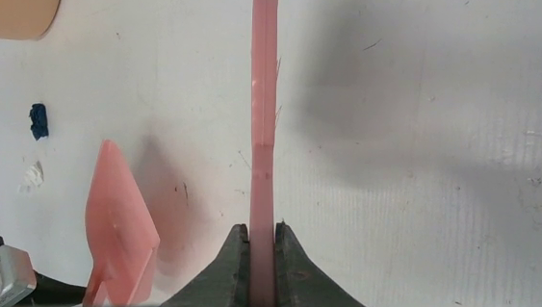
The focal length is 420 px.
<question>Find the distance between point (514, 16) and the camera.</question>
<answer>9.1 inches</answer>
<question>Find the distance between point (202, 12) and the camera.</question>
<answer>15.7 inches</answer>
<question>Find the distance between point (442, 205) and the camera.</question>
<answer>10.0 inches</answer>
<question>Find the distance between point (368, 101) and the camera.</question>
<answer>11.3 inches</answer>
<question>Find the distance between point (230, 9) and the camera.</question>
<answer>14.7 inches</answer>
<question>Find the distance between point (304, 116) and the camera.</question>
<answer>12.7 inches</answer>
